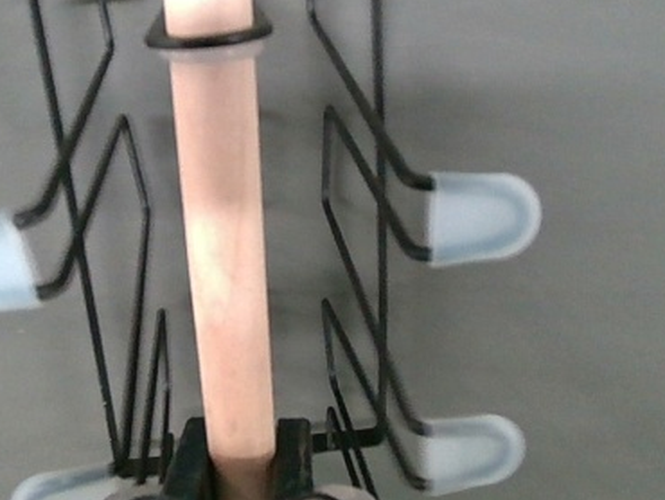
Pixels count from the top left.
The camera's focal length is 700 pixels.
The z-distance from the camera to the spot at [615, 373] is 37.2 centimeters.
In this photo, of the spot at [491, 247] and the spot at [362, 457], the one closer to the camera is the spot at [491, 247].
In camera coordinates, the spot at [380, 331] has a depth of 34.8 centimeters.
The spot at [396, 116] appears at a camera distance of 30.9 centimeters.
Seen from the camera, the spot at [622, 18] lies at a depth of 30.0 centimeters.
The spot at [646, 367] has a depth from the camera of 37.2 centimeters.
